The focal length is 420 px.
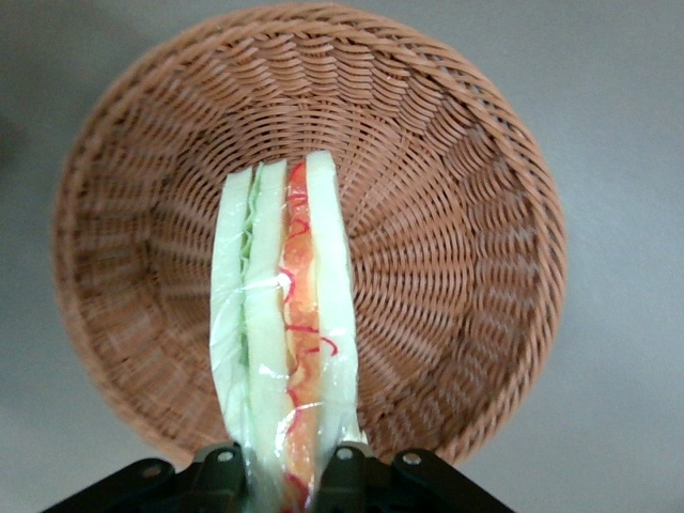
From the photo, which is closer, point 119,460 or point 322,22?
point 322,22

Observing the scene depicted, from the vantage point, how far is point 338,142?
254 millimetres

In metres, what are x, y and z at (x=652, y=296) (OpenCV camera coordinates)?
(0.211, 0.024, 0.283)

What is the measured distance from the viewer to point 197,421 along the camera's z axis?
280 mm

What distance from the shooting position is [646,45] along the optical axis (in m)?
0.25

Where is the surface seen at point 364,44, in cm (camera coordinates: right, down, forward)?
(1.0, -10.8, 20.4)

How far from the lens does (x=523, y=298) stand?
0.24 metres

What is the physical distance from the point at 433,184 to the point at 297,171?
119mm

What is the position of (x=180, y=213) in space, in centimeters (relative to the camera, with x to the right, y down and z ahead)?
(-10.7, -3.2, 27.0)

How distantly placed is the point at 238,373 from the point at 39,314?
26.9 cm

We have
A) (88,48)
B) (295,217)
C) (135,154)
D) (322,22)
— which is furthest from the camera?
(88,48)

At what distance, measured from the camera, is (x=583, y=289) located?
284 millimetres

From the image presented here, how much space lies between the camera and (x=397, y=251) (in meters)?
0.27

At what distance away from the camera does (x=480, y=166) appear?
0.23 m

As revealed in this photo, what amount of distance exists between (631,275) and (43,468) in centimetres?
47.8

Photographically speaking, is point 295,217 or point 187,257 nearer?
point 295,217

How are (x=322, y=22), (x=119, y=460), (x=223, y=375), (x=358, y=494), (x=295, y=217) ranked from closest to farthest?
(x=358, y=494) → (x=223, y=375) → (x=295, y=217) → (x=322, y=22) → (x=119, y=460)

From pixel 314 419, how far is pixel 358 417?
187mm

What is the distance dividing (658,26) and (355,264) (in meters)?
0.23

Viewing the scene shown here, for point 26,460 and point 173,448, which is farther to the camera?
point 26,460

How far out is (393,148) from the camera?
25.4cm

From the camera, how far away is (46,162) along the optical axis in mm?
281

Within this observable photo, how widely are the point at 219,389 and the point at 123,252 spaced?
17.8 centimetres
